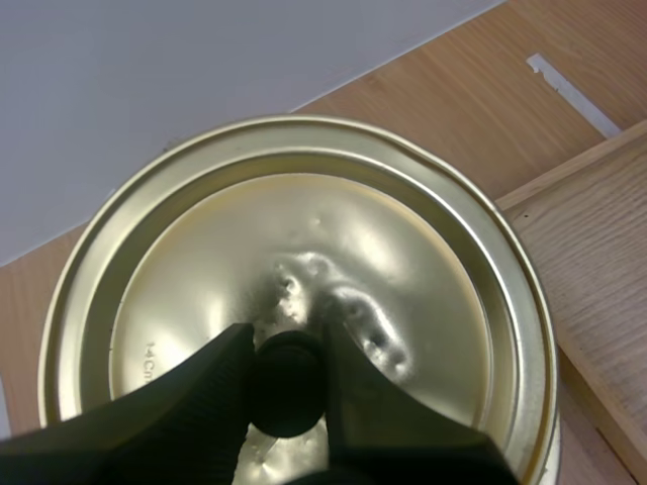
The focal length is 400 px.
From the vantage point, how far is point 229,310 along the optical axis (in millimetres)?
140

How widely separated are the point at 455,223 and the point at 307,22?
0.271 meters

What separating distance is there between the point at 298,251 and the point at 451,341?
6.3 cm

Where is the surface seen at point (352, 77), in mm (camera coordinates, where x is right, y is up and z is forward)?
(17, 130, 311)

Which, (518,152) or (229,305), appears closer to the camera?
(229,305)

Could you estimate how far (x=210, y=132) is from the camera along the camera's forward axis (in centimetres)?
13.7

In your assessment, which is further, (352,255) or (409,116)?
(409,116)

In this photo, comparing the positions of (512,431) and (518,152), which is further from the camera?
(518,152)

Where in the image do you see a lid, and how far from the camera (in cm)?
[414, 273], 14.1 cm

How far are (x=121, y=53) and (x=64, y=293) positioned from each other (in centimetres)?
31.0

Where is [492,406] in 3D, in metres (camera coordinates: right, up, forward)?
(0.056, -0.057, 0.134)

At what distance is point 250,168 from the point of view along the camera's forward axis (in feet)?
0.462

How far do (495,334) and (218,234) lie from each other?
104 mm

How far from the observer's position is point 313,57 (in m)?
0.317

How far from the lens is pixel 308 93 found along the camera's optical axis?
12.15 inches

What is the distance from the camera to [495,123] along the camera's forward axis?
0.282 metres

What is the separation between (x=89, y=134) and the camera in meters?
0.326

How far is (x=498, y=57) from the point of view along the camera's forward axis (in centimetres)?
30.2
